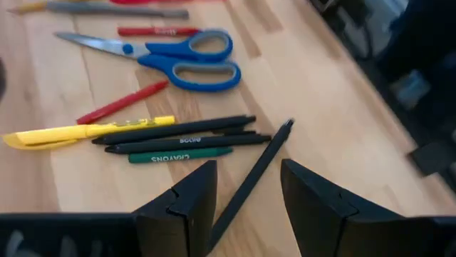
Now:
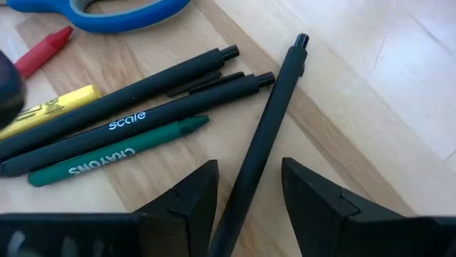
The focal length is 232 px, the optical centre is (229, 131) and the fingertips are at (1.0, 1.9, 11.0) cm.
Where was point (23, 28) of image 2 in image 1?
[138, 73]
